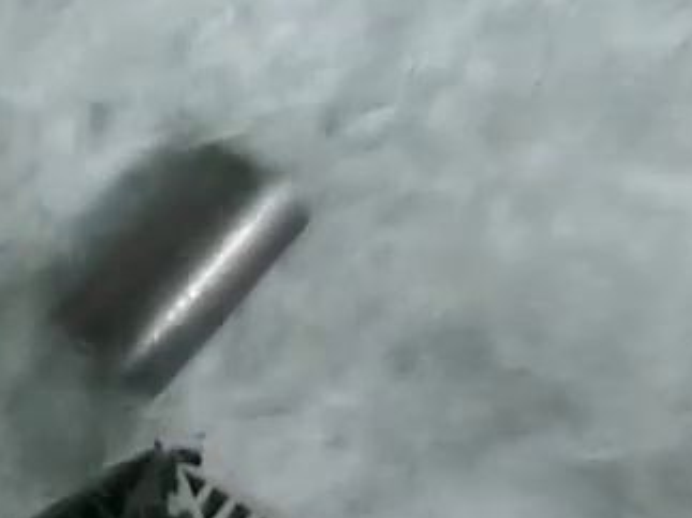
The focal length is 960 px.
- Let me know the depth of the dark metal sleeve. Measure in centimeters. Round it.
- 13 cm
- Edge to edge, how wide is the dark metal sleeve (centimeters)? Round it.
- 4 cm
